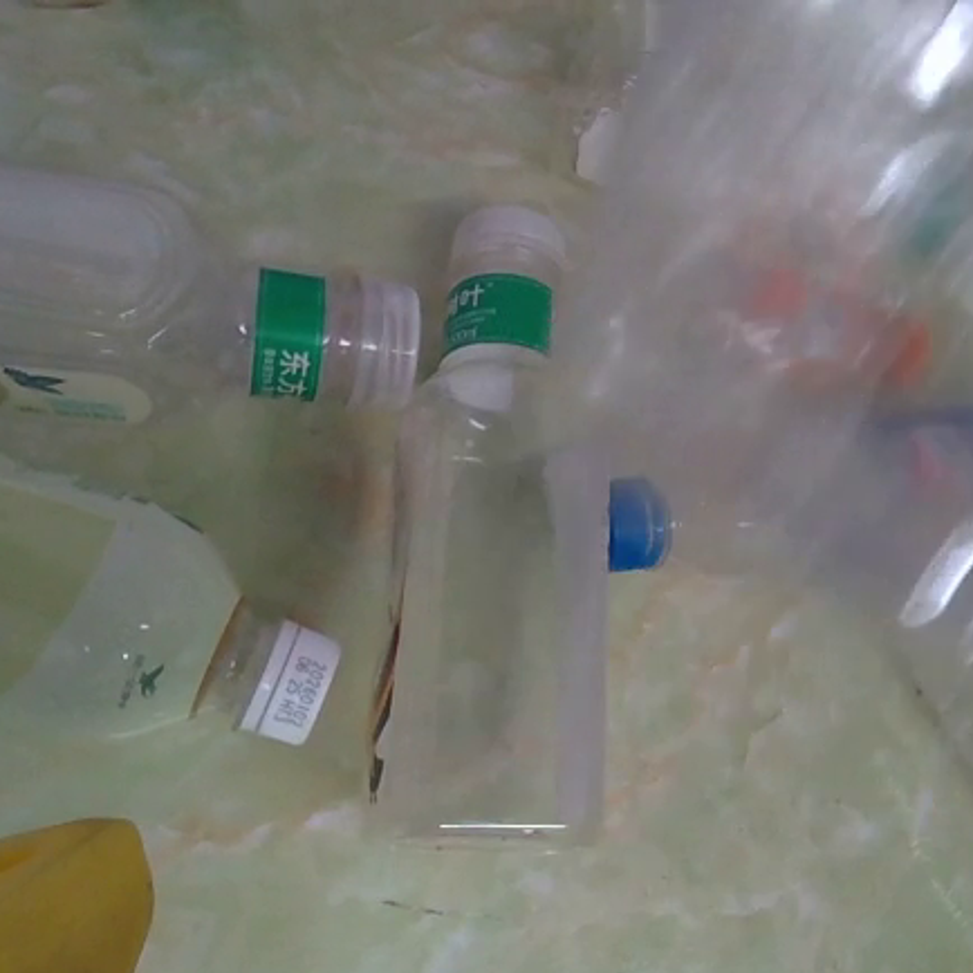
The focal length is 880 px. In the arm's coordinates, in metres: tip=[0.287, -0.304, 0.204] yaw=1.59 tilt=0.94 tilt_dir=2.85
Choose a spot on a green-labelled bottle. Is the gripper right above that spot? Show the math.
Green-labelled bottle: pixel (84, 294)
Where the gripper would land: (342, 851)
Gap right in the picture ≈ -0.087 m
Gap up in the picture ≈ 0.132 m
Picture right, in the arm's axes = (cos(yaw), sin(yaw)) = (cos(1.59), sin(1.59)) = (-0.019, 1.000)
Picture up, in the arm's axes = (-sin(yaw), cos(yaw)) = (-1.000, -0.019)
Move = gap right × picture right + gap up × picture up = -0.087 × (-0.019, 1.000) + 0.132 × (-1.000, -0.019) = (-0.130, -0.090) m
Target = tip + move = (0.287, -0.304) + (-0.130, -0.090) = (0.157, -0.394) m
Length of the move = √((-0.130)² + (-0.090)²) = 0.158 m
Lined up (within 0.02 m)? 0.158 ≥ 0.02, so no
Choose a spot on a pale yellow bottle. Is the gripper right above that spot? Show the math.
Pale yellow bottle: pixel (16, 606)
Where the gripper would land: (342, 851)
Gap right in the picture ≈ -0.084 m
Gap up in the picture ≈ 0.047 m
Picture right, in the arm's axes = (cos(yaw), sin(yaw)) = (cos(1.59), sin(1.59)) = (-0.019, 1.000)
Picture up, in the arm's axes = (-sin(yaw), cos(yaw)) = (-1.000, -0.019)
Move = gap right × picture right + gap up × picture up = -0.084 × (-0.019, 1.000) + 0.047 × (-1.000, -0.019) = (-0.045, -0.085) m
Target = tip + move = (0.287, -0.304) + (-0.045, -0.085) = (0.242, -0.389) m
Length of the move = √((-0.045)² + (-0.085)²) = 0.096 m
Lined up (within 0.02 m)? 0.096 ≥ 0.02, so no
